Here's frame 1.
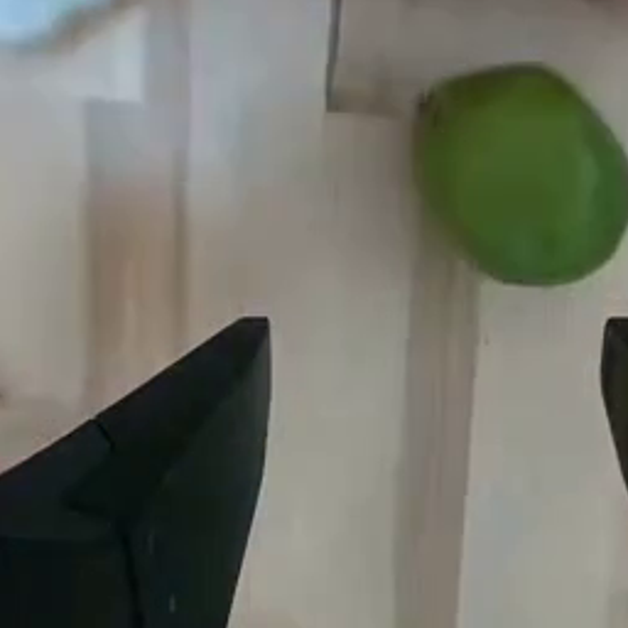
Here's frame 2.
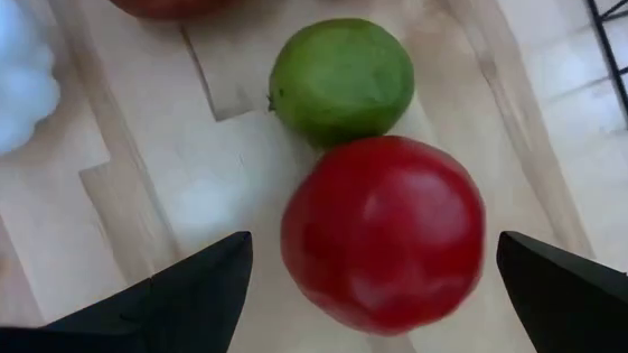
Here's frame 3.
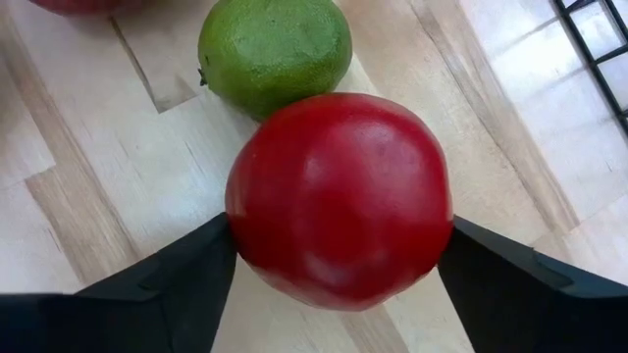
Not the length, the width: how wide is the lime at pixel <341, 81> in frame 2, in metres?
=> 0.046 m.
